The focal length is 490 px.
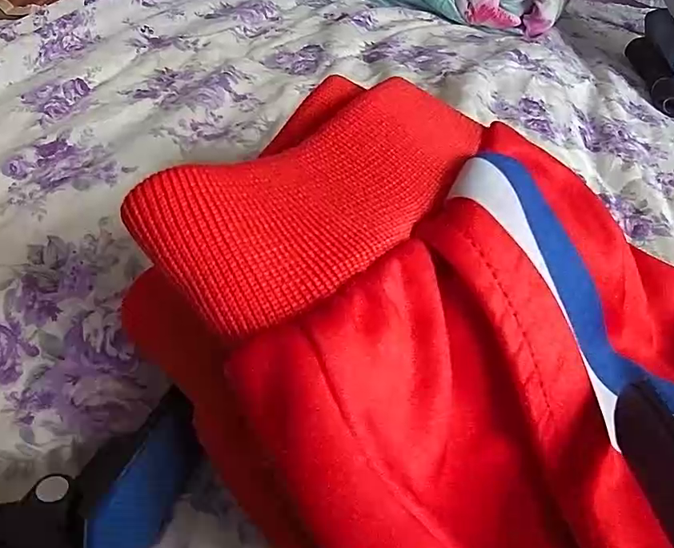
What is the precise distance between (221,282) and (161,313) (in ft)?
0.090

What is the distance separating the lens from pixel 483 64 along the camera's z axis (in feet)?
0.963

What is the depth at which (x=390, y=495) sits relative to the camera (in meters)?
0.066

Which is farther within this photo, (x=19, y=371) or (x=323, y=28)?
(x=323, y=28)

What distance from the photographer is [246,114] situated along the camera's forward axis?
23.0 cm

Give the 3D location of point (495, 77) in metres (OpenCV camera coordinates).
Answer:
(0.098, -0.125, 0.282)

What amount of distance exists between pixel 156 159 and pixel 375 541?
0.536ft

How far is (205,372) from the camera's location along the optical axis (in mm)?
88

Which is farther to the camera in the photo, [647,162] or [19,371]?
[647,162]

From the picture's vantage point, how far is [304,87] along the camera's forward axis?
266mm

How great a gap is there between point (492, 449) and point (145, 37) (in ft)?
1.121

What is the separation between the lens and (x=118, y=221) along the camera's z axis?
15.2 cm

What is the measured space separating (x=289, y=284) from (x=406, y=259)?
2.3 centimetres

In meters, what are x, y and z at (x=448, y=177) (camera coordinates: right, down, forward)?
(0.026, -0.023, 0.111)

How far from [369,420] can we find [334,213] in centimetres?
3.9

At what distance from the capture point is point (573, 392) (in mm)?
93

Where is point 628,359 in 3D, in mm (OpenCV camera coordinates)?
(89, 28, 131)

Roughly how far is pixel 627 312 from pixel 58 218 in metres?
0.190

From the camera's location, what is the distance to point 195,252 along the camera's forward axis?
0.077m

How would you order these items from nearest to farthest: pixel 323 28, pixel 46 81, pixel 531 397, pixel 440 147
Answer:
pixel 531 397, pixel 440 147, pixel 46 81, pixel 323 28

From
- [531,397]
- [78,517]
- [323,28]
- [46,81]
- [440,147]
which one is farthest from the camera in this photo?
[323,28]

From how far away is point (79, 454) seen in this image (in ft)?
0.305
